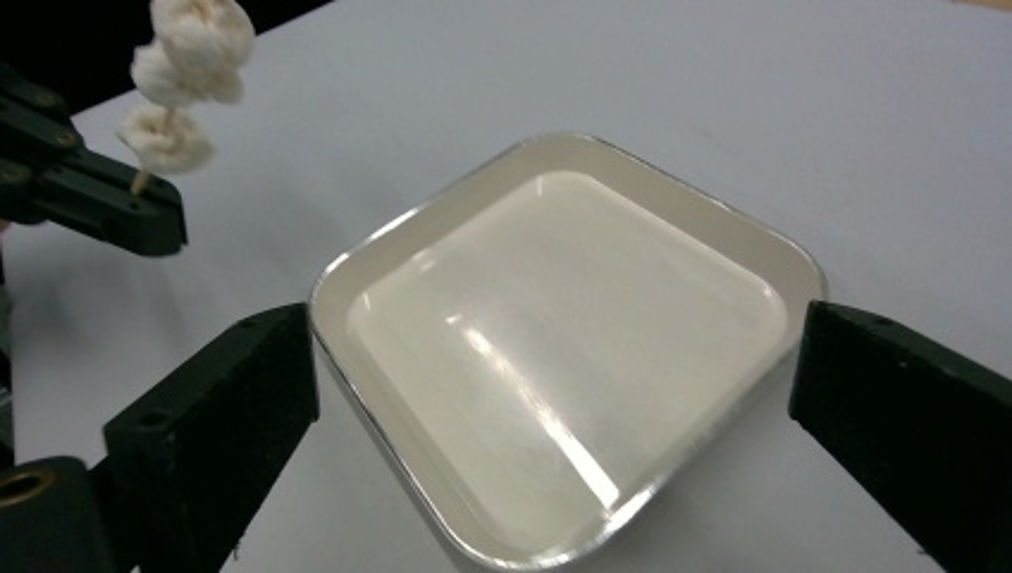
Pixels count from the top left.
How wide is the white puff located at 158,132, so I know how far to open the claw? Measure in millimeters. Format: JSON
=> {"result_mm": 18}
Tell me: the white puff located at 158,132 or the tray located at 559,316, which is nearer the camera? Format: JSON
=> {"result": "white puff"}
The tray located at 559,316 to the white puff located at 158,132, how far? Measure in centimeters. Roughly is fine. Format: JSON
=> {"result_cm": 14}
